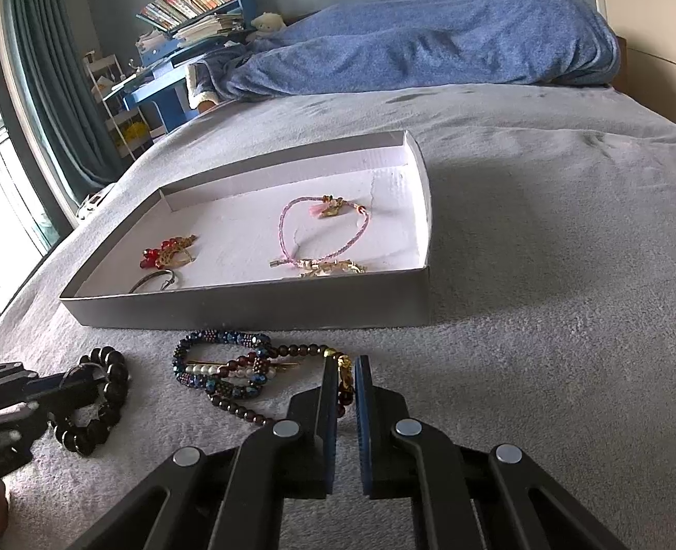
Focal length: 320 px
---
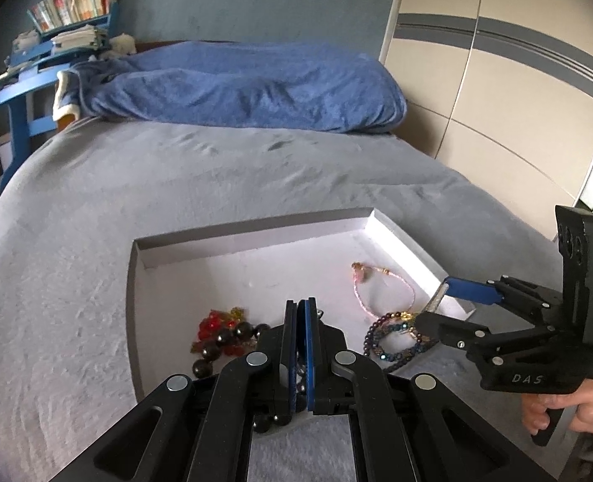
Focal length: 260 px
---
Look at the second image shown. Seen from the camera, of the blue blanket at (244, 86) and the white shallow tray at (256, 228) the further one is the blue blanket.
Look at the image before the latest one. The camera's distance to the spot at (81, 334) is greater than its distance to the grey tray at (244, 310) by 6 centimeters.
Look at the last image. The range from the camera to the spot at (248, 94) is 79 centimeters.
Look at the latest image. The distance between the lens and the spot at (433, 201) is 51 centimeters.
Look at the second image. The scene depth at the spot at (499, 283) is 18 centimeters.
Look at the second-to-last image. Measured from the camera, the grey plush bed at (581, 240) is 16 centimeters away.
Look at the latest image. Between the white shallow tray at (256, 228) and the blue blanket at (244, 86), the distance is 75 centimeters.
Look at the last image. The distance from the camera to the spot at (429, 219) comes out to 43 centimeters.
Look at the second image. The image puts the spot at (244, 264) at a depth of 26 centimeters.
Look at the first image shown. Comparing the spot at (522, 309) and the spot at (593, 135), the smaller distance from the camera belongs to the spot at (522, 309).
